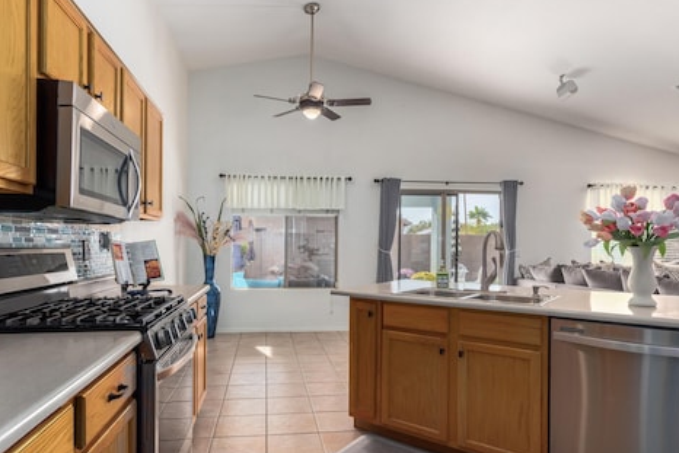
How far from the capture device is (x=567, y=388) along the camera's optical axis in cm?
203

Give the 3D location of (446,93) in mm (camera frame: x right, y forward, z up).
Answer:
(1451, 6143, 1800)

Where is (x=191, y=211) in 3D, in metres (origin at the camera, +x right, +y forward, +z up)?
(-1.85, 5.41, 0.17)

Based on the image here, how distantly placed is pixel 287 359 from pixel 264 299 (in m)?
1.43

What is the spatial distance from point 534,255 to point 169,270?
15.7 ft

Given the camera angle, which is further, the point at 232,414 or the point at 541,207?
the point at 541,207

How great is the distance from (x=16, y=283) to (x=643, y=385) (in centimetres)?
262

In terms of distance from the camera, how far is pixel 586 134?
6.32 metres

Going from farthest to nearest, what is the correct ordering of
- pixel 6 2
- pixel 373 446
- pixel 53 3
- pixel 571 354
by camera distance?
pixel 373 446, pixel 571 354, pixel 53 3, pixel 6 2

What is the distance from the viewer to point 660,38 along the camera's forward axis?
3.77 meters

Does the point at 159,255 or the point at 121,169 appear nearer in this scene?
the point at 121,169

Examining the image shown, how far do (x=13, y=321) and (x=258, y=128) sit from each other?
450 cm

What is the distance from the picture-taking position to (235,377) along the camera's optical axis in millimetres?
3706

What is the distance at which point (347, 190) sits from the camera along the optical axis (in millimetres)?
5863

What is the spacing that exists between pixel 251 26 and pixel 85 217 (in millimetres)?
3404

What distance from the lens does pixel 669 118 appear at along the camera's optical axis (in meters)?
5.31

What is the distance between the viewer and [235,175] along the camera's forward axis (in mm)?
5581

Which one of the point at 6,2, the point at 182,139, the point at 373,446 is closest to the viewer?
the point at 6,2

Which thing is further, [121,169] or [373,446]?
[373,446]

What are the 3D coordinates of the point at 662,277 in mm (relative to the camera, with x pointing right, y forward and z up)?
(2765, 3860, -447)

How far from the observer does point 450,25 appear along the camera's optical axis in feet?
14.0

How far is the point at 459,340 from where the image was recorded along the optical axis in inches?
90.2

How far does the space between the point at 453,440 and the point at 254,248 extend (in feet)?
13.0
